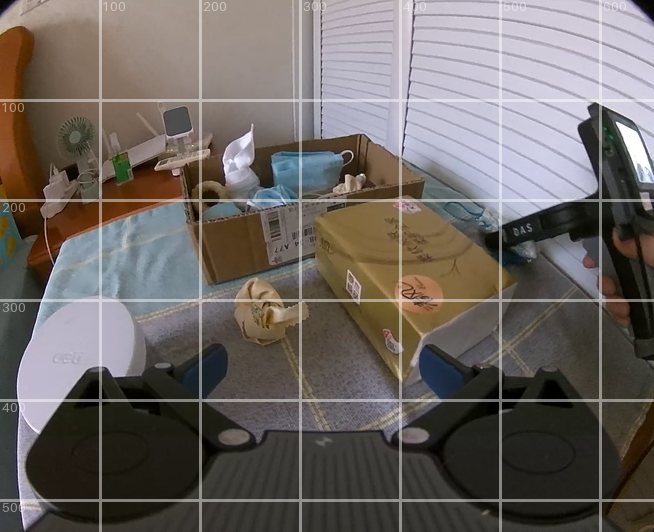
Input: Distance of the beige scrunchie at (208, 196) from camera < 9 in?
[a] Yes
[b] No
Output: [b]
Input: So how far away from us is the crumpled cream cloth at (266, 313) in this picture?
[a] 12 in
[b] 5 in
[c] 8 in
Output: [c]
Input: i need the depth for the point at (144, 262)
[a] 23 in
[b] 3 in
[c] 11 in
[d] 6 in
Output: [c]
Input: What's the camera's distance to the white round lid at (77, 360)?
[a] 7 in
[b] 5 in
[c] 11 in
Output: [b]
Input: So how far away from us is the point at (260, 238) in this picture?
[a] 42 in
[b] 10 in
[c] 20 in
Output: [b]
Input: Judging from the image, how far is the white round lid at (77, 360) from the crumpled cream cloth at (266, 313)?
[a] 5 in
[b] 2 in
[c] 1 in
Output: [a]
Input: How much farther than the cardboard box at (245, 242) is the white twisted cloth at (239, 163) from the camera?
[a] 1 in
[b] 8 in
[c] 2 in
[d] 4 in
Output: [c]
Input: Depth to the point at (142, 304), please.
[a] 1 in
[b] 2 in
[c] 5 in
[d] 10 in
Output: [d]
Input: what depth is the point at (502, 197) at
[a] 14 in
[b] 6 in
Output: [a]
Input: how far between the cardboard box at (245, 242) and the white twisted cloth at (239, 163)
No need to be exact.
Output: 4 in
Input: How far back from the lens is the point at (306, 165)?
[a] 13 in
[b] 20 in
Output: [a]
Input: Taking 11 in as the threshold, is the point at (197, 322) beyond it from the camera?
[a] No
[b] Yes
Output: [a]
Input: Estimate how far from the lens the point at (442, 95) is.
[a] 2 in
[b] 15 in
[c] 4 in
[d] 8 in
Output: [b]
